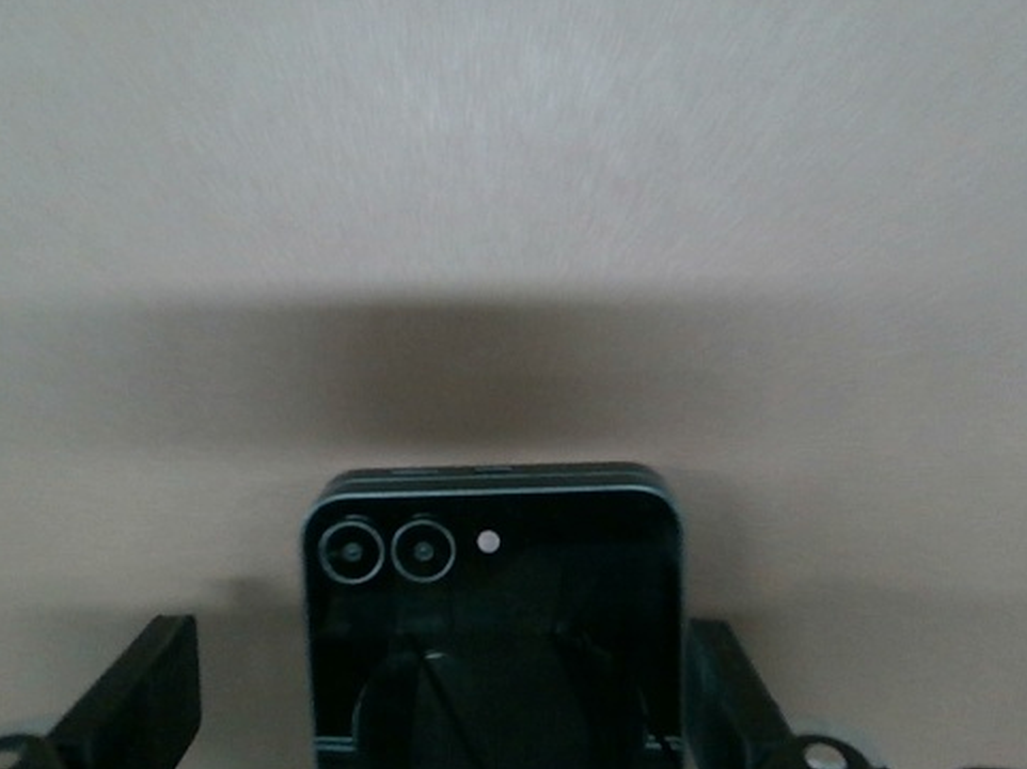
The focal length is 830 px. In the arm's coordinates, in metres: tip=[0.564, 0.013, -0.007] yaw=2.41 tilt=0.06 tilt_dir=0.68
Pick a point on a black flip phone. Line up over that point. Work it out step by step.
Black flip phone: pixel (494, 648)
Going straight down, the gripper lands at: (443, 638)
Error right in the image ≈ 0.010 m
Error up in the image ≈ 0.009 m
Image right, in the arm's axes = (cos(yaw), sin(yaw)) = (cos(2.41), sin(2.41)) = (-0.744, 0.668)
Image up, in the arm's axes = (-sin(yaw), cos(yaw)) = (-0.668, -0.744)
Move = error right × image right + error up × image up = 0.010 × (-0.744, 0.668) + 0.009 × (-0.668, -0.744) = (-0.013, 0.000) m
Target = tip + move = (0.564, 0.013) + (-0.013, 0.000) = (0.551, 0.013) m
Length of the move = √((-0.013)² + 0.000²) = 0.013 m
Lined up to begin with (within 0.02 m)? 0.013 < 0.02, so yes
